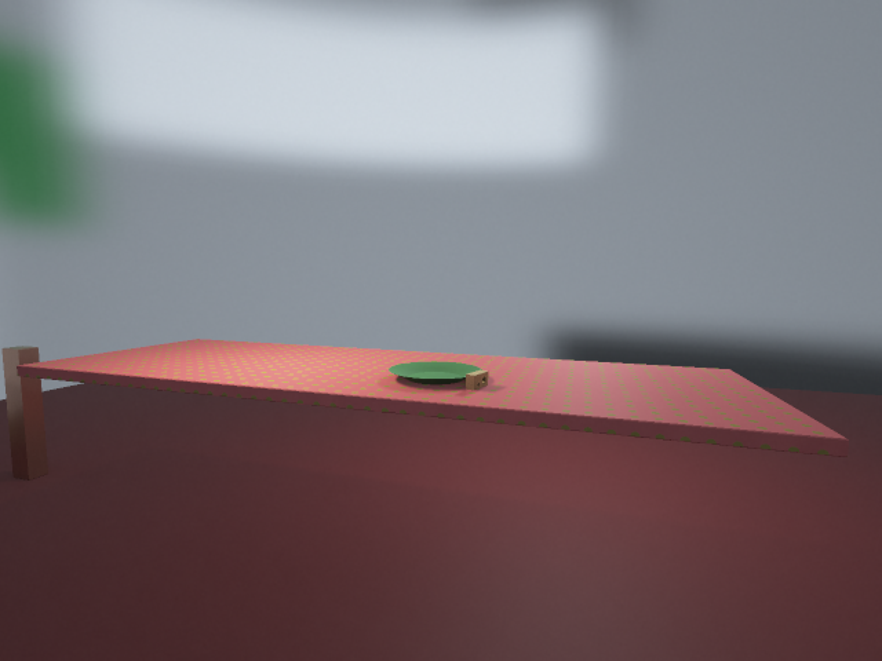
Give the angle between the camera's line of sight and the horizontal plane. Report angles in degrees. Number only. 6
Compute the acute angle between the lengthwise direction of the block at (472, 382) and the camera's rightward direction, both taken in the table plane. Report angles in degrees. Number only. 55
